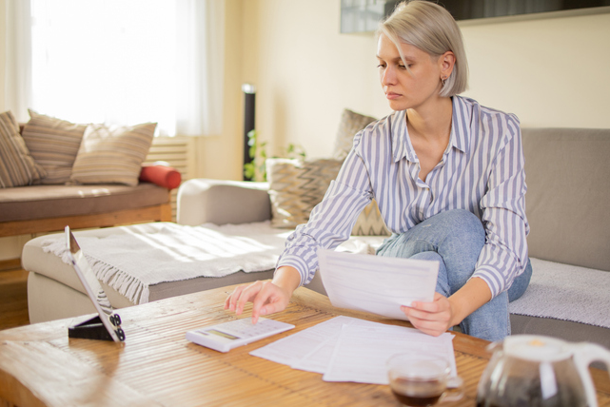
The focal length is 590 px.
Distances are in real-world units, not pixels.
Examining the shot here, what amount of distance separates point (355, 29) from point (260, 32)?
3.93ft

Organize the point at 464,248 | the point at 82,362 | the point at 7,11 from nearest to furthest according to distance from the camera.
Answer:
the point at 82,362
the point at 464,248
the point at 7,11

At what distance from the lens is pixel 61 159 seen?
3.34 meters

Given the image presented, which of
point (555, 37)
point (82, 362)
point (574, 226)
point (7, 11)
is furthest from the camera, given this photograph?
point (7, 11)

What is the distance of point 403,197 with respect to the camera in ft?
4.70

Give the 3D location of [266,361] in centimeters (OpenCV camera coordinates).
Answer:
(-6, 24, 90)

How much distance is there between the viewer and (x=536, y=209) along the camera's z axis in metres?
2.05

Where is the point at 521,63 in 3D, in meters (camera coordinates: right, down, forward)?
(0.95, -0.62, 2.58)

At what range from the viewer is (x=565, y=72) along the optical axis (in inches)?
95.5

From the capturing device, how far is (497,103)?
106 inches

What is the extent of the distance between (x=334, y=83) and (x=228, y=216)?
1.36 meters

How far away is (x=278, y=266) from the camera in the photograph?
123cm

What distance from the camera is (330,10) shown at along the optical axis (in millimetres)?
3616

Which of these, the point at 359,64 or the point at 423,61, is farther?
the point at 359,64

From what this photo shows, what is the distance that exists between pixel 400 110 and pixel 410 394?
0.83 meters

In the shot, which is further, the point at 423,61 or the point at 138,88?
the point at 138,88

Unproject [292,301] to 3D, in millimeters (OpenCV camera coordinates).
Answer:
(-25, 202, 1222)

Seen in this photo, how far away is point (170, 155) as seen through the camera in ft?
13.8

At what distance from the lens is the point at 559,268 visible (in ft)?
6.20

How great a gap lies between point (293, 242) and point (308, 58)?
8.97 ft

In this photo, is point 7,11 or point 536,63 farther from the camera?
point 7,11

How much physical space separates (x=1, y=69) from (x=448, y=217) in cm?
311

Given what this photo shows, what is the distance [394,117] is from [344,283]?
0.61 meters
